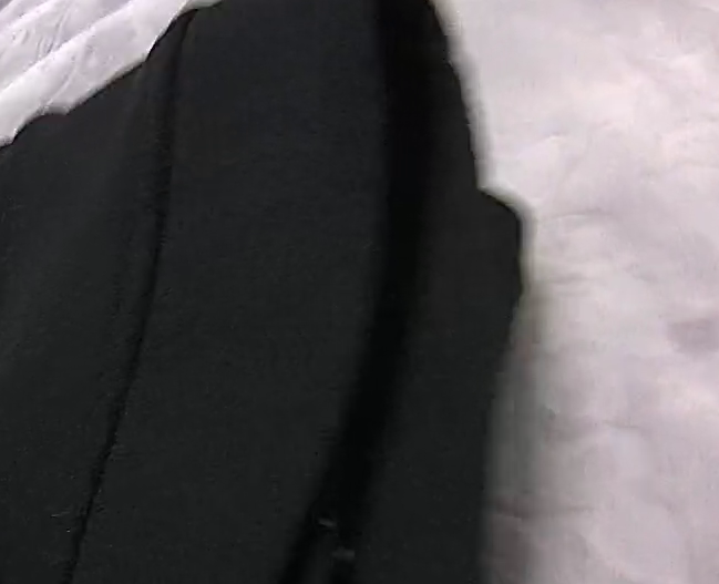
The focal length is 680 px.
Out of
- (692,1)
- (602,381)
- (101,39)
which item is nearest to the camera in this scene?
(602,381)

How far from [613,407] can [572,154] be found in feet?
0.21

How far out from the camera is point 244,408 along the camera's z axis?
0.304 ft

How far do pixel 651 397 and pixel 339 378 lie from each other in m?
0.07

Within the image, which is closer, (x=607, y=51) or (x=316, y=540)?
(x=316, y=540)

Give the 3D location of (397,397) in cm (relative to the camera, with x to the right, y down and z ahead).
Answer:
(0.6, 1.5, 9.9)

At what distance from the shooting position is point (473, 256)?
111 millimetres

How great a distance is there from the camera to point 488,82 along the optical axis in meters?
0.18

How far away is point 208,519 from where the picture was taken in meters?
0.09

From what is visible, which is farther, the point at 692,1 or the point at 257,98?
the point at 692,1

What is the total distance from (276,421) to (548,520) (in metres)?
0.07

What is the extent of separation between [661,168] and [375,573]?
11.7 centimetres

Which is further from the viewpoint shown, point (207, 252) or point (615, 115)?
point (615, 115)

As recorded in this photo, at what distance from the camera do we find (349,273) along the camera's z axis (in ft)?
0.32

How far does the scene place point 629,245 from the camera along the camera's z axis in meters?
0.14

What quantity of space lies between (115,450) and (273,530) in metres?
0.03

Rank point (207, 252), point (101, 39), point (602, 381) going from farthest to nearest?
point (101, 39) > point (602, 381) > point (207, 252)

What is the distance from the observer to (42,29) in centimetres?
28.6

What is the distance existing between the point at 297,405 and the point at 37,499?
0.05 meters

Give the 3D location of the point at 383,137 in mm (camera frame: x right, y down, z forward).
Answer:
(4, -24, 106)

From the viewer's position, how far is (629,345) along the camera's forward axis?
135mm

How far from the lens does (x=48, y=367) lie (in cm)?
10.7

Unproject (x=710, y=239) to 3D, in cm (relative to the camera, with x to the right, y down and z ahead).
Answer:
(7.9, -1.3, 13.6)
